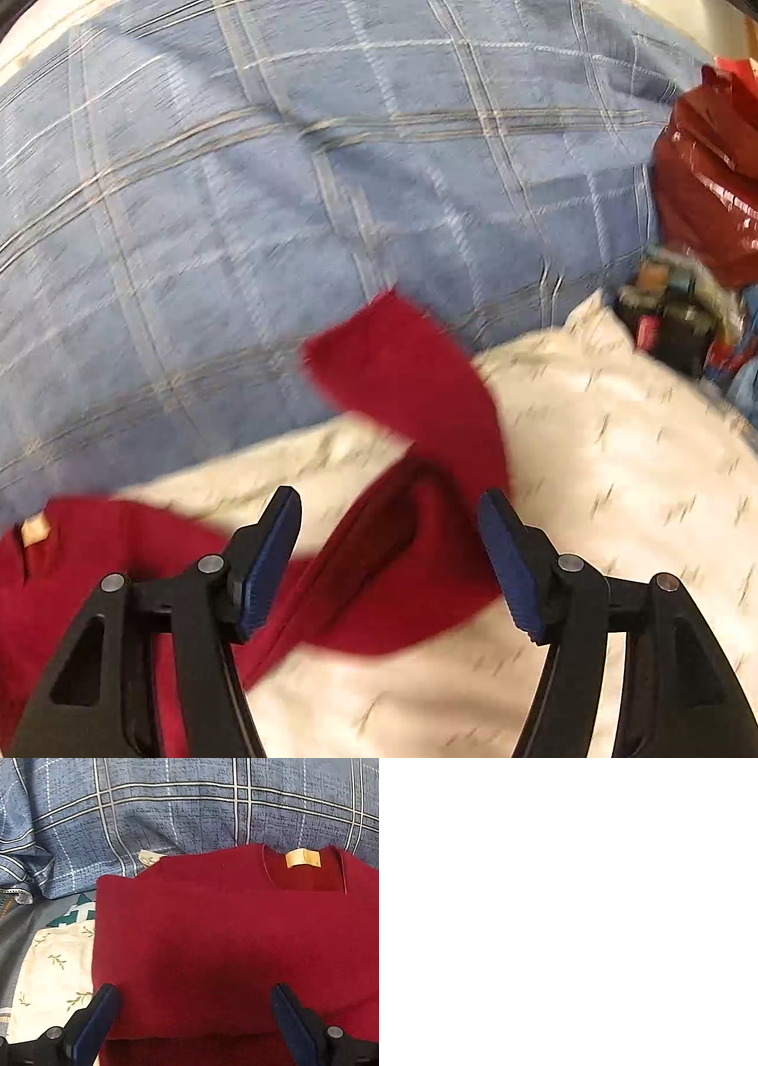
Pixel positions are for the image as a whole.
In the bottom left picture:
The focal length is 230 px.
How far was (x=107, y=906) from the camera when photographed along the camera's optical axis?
6.89 inches

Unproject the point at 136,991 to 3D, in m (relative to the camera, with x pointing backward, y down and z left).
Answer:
(-0.128, 0.047, 0.032)

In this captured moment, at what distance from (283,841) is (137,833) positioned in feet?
0.525

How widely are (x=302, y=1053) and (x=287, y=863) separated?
20.7 centimetres

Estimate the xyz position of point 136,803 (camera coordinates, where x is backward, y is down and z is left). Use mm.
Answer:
(-209, -112, 55)

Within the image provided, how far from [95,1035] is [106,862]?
226 millimetres

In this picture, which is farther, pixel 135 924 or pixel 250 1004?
pixel 135 924

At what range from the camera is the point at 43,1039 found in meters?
0.061

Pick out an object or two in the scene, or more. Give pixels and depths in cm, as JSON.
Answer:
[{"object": "dark red shirt", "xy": [243, 949], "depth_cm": 14.4}]

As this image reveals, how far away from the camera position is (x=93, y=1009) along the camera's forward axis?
0.277 ft

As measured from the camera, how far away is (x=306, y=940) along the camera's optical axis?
14.7cm

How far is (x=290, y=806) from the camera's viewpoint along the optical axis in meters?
0.207

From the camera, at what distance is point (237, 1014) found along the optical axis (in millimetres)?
122

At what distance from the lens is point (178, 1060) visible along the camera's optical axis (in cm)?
10.9

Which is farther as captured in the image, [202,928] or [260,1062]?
[202,928]

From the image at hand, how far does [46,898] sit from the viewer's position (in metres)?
0.267

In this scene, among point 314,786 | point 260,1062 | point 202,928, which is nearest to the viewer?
point 260,1062

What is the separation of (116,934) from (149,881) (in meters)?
0.057
